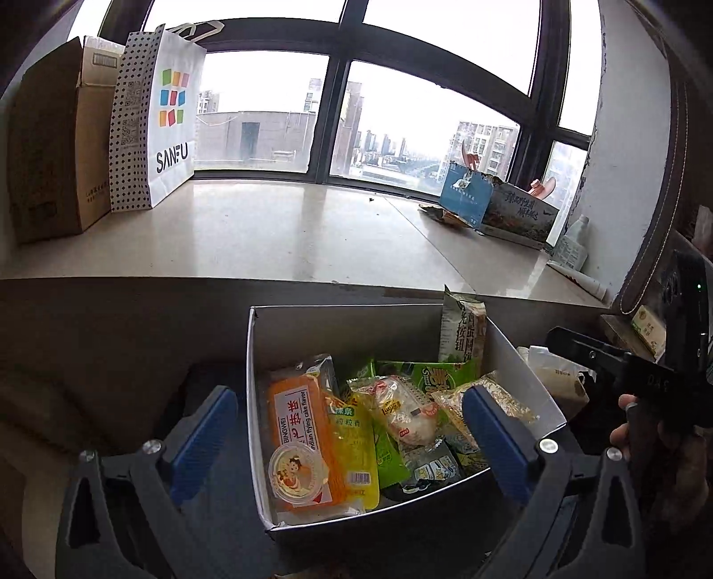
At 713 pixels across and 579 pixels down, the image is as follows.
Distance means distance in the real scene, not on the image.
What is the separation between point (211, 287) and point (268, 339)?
87 mm

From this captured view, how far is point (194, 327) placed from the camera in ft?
0.966

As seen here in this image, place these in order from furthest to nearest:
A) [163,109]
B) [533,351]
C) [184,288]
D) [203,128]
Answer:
[203,128], [163,109], [533,351], [184,288]

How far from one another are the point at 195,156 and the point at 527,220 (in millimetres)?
991

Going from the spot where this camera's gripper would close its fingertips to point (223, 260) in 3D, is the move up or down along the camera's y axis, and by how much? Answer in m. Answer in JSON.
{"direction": "up", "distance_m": 0.093}

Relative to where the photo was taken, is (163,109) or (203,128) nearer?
(163,109)

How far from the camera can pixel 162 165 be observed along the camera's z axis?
42.4cm

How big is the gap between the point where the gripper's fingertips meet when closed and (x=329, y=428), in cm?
11.3

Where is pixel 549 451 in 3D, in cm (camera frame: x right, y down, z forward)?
(6.2, 4.5, 6.0)

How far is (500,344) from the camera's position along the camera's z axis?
0.301 m

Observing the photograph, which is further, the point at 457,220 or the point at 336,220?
the point at 457,220

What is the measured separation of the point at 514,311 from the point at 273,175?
697 millimetres

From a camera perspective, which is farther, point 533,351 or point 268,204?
point 268,204

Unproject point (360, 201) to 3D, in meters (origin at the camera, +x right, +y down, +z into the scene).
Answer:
(0.021, -0.259, 0.628)

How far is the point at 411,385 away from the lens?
273 mm

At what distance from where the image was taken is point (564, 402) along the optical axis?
0.971ft

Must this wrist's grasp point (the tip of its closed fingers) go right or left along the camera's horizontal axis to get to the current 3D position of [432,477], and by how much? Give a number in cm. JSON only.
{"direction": "right", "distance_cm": 7.3}

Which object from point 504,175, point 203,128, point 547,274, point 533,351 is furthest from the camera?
point 504,175

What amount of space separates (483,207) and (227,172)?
2.339 ft

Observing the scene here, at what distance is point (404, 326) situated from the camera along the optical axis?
326mm

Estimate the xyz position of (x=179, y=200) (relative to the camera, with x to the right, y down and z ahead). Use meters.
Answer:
(-0.367, -0.232, 0.468)

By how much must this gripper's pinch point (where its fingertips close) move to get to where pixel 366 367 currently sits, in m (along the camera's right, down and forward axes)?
(0.017, 0.029, 0.165)

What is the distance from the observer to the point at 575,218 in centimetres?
59.9

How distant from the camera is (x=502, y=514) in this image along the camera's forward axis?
21.8 cm

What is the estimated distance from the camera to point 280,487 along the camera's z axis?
0.573 feet

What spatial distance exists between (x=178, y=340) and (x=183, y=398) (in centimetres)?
12.9

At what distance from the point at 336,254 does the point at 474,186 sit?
515 millimetres
